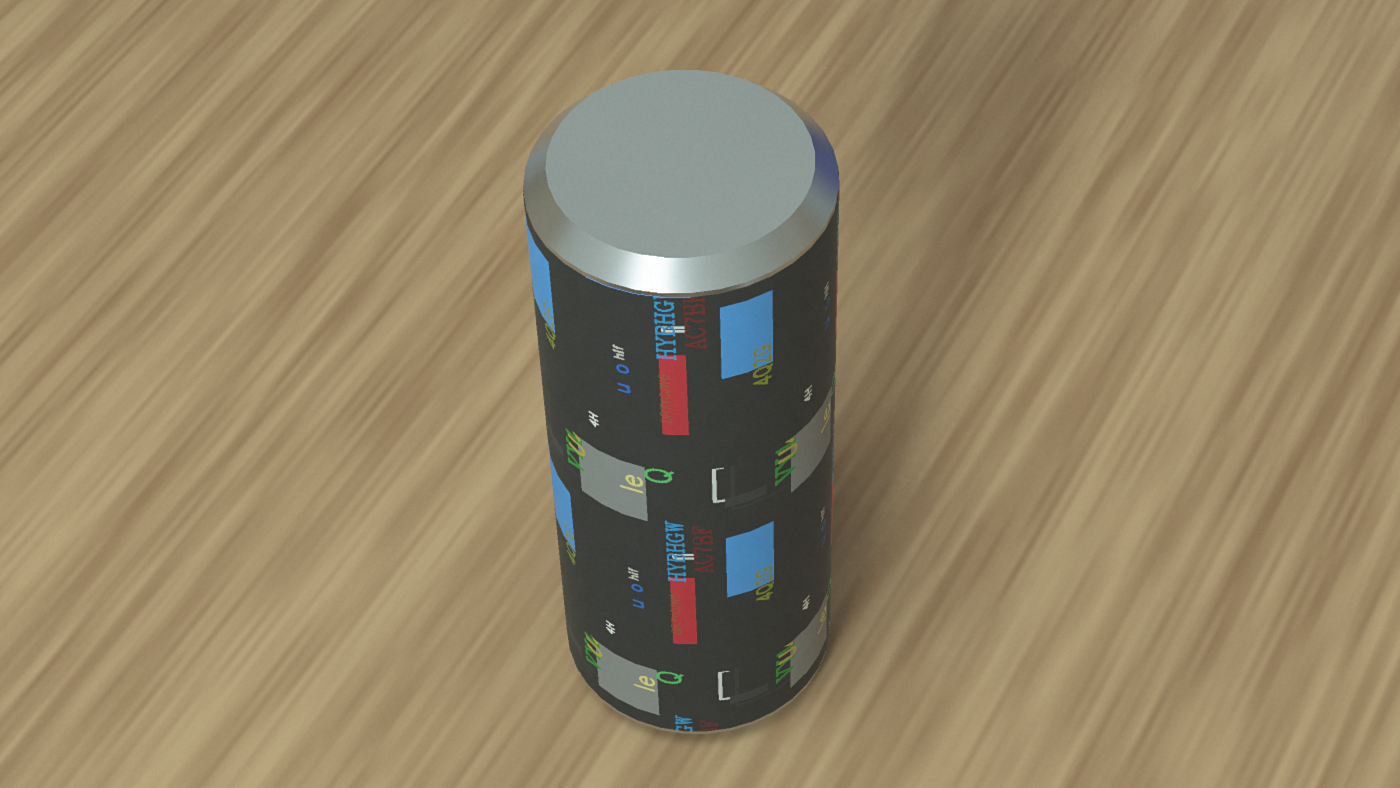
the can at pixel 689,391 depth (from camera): 18.2in
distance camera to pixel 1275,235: 24.8in
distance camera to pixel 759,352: 18.1in
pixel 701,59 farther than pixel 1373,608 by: 4.5in
